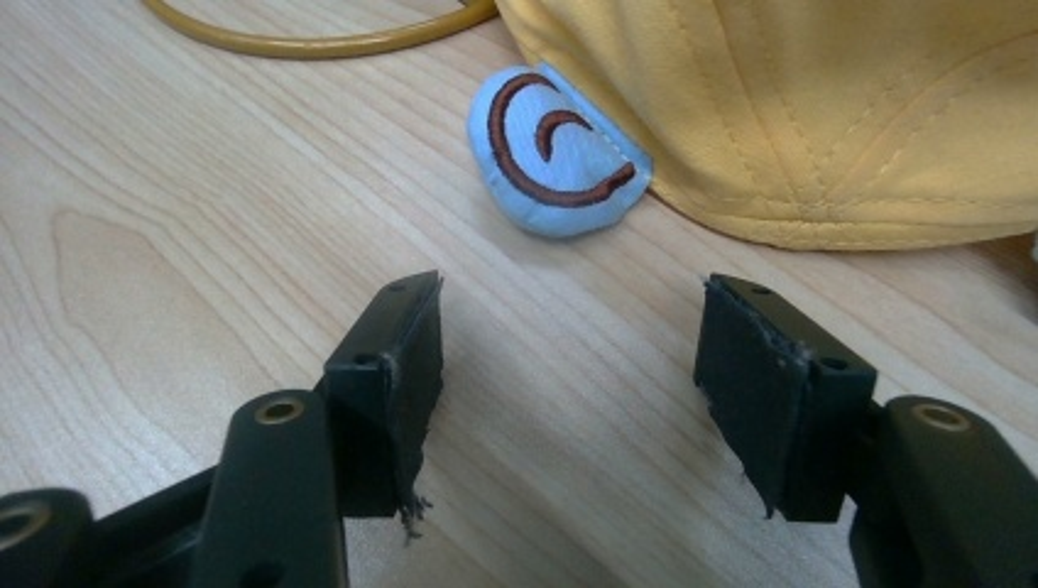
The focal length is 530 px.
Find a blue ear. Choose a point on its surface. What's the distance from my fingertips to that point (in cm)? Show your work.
Where the fingertips would meet: at (560, 324), depth ≈ 11.2 cm
Blue ear: at (566, 172), depth ≈ 11.8 cm
Ahead = object depth - fingertip depth = 11.8 - 11.2 = 0.6 cm
Right of the fingertips ≈ 0.2 cm
Down from the fingertips ≈ -3.3 cm
Straight-line distance = sqrt(ahead^2 + right^2 + down^2) = sqrt(0.6^2 + 0.2^2 + (-3.3)^2) = 3.4 cm
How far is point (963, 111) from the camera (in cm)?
9.9
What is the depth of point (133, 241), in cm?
12.8
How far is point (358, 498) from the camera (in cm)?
7.1
